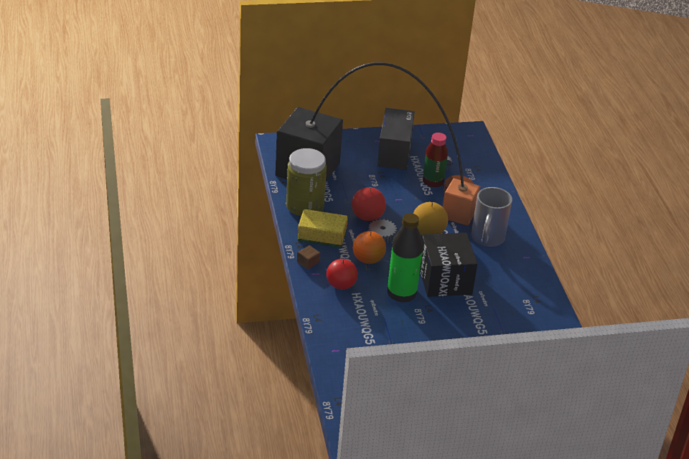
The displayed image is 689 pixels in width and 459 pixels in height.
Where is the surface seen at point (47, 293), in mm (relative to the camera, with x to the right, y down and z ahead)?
(-823, 178, 3554)

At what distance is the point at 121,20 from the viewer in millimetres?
4733

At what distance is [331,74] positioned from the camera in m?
3.058

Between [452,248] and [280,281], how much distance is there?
104.3 cm

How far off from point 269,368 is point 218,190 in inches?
31.01

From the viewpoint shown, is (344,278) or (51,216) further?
(51,216)

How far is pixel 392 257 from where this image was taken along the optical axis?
2.422m

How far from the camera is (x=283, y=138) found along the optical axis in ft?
8.809

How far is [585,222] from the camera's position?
395.5 cm

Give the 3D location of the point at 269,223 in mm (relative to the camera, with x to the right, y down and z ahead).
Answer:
(-193, -16, 3309)

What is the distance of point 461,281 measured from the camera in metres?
2.468

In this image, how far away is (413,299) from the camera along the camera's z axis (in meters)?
2.473

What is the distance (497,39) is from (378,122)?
5.739ft

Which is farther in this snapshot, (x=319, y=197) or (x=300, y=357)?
(x=300, y=357)

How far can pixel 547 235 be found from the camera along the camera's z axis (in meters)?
3.894

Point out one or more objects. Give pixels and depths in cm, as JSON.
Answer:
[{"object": "box", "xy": [448, 265], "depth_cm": 243.7}, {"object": "bottle", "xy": [405, 260], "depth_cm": 240.0}]

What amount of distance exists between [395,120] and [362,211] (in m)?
0.295

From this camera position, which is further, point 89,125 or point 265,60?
point 89,125
